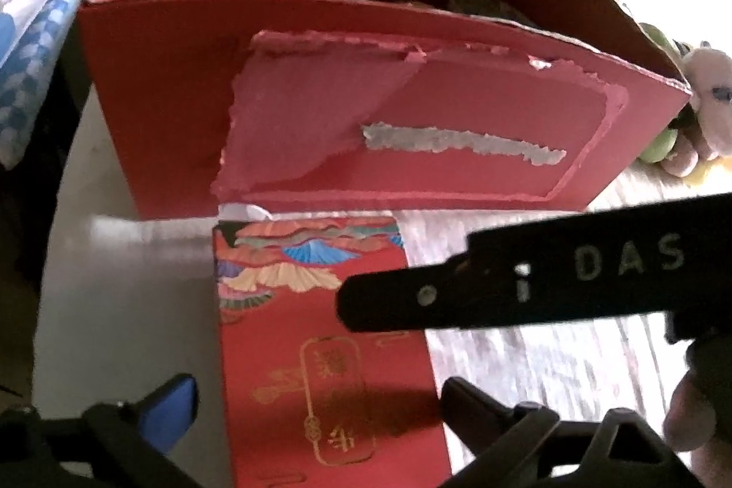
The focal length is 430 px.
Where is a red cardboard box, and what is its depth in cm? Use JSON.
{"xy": [251, 82], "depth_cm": 14.6}
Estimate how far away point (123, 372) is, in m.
0.187
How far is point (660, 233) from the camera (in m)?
0.055
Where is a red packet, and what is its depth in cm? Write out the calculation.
Position in the image: (331, 411)
Edge pixels: (224, 372), (429, 357)
Apparent size = √((429 − 224)² + (372 − 357)²) = 206 px
Real size ≈ 7.7 cm
Depth = focal length × real size ÷ apparent size = 430 × 7.7 ÷ 206 = 16.1 cm
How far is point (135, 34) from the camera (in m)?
0.116
